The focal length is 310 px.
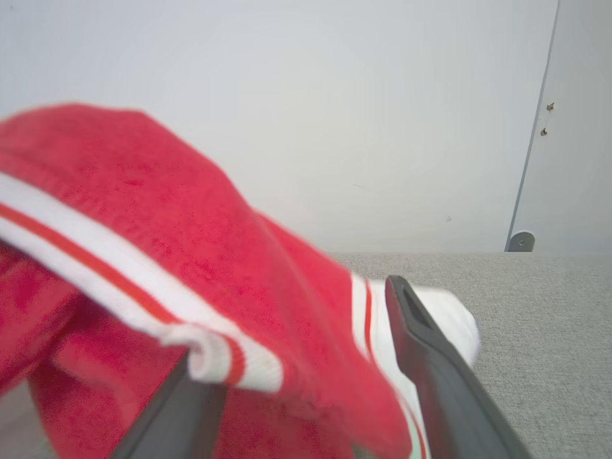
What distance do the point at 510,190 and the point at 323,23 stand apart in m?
0.382

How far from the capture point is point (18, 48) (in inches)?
20.24

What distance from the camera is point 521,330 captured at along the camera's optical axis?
0.231m

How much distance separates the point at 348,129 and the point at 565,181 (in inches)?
14.17

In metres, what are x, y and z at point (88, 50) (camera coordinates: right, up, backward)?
(-0.343, 0.283, -0.500)

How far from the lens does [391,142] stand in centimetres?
48.9

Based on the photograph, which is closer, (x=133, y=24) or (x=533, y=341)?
(x=533, y=341)

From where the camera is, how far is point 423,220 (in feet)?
1.752

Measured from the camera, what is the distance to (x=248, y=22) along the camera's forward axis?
0.449m

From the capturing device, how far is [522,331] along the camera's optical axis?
23.0cm

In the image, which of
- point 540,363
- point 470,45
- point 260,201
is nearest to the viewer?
point 540,363

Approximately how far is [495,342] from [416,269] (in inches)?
4.22

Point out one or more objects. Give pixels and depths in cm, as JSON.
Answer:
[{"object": "pale wall", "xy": [326, 96], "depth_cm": 47.5}]

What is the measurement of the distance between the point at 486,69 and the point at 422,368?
0.488m

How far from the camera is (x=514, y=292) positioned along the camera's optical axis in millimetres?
272

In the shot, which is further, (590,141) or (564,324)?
(590,141)

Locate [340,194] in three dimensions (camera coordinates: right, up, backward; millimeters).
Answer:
(58, 58, -539)

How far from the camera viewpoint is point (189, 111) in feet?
1.697
